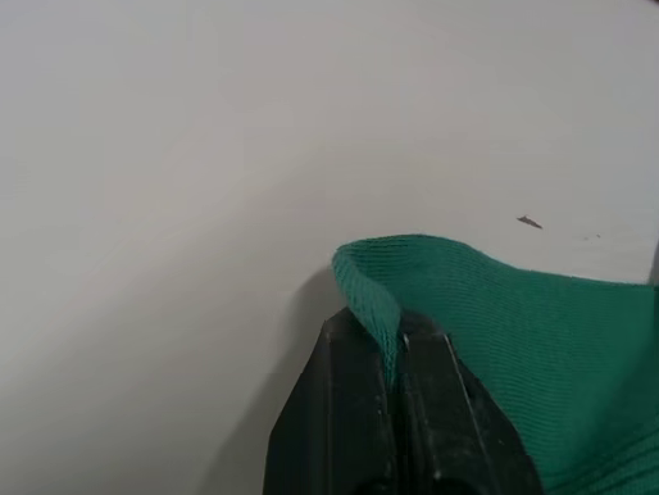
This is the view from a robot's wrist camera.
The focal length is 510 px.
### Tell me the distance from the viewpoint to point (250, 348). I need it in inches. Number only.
4.2

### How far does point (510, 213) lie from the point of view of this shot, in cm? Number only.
14.6

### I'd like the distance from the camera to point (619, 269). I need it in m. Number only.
0.150

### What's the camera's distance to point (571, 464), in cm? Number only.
8.6

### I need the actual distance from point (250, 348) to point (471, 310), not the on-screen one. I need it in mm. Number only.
47

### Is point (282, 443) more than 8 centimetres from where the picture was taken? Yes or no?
No

